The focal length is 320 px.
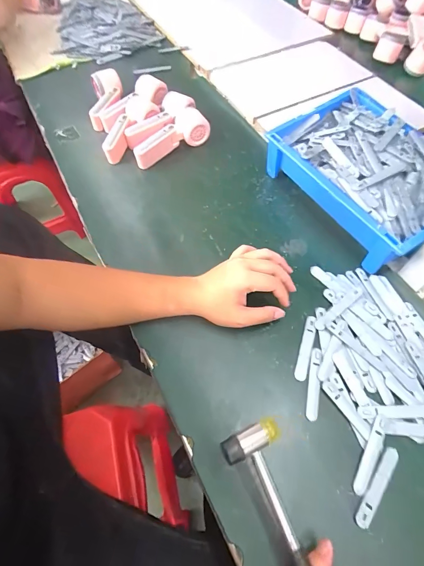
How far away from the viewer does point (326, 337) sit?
45.4 centimetres

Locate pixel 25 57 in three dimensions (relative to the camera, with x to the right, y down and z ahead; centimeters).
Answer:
(-50.2, -60.4, 85.4)

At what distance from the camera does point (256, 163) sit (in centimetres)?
65.7

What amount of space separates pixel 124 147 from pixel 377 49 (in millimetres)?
699

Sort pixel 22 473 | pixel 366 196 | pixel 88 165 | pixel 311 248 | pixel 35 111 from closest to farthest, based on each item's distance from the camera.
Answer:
1. pixel 22 473
2. pixel 366 196
3. pixel 311 248
4. pixel 88 165
5. pixel 35 111

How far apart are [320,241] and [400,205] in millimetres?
125

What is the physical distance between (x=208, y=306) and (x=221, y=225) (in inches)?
7.49

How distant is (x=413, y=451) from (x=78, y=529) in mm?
436

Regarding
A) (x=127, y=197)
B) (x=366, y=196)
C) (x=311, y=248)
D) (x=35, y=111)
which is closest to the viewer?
(x=366, y=196)

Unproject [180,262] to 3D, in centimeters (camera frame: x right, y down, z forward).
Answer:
(-5.7, -3.6, 56.7)

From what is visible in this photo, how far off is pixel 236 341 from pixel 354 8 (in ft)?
3.42

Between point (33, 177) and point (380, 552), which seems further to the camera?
point (33, 177)

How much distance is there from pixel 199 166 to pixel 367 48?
2.204 ft

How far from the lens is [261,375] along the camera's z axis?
43.3cm

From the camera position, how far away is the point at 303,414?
0.41 m

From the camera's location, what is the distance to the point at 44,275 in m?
0.40

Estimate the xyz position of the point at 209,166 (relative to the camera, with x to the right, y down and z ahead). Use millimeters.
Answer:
(-5, -238, 652)

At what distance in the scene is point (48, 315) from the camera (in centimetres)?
39.5

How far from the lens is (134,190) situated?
0.59 meters

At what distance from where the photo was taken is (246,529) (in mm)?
352

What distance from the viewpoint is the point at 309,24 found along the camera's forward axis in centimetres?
104.0

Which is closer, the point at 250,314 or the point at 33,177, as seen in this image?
the point at 250,314

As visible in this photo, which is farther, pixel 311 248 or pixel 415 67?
pixel 415 67
